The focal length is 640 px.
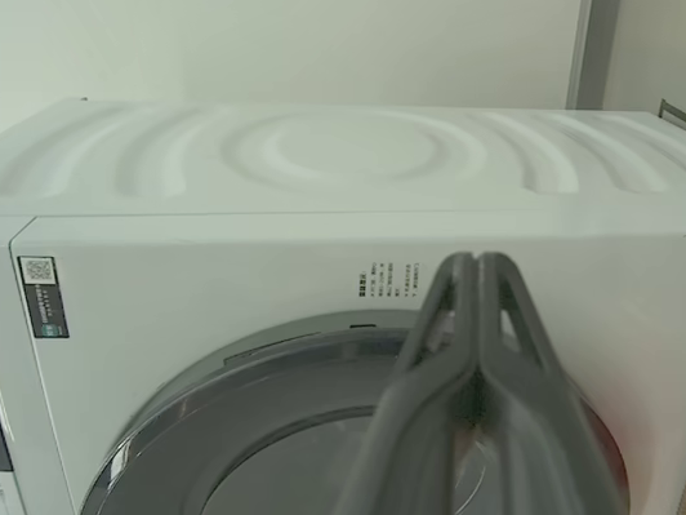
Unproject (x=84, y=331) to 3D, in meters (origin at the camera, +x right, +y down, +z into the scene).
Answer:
(-0.167, 0.047, 0.451)

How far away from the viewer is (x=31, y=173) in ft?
1.75

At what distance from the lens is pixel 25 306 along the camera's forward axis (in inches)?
17.40

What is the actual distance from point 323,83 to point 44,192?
52.4cm

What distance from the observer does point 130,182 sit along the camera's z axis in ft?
1.68

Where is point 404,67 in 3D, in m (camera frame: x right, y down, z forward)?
(0.089, -0.282, 0.926)

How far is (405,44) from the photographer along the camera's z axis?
2.961 ft

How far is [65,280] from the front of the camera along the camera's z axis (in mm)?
436

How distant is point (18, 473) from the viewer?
1.674 feet

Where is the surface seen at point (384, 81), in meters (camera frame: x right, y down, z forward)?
(0.062, -0.264, 0.943)

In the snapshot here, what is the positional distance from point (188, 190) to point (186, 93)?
489mm

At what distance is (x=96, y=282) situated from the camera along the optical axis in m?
0.44

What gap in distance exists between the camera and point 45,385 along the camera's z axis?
0.47 meters

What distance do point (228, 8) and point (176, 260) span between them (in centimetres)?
56.4

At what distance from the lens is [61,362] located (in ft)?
1.51
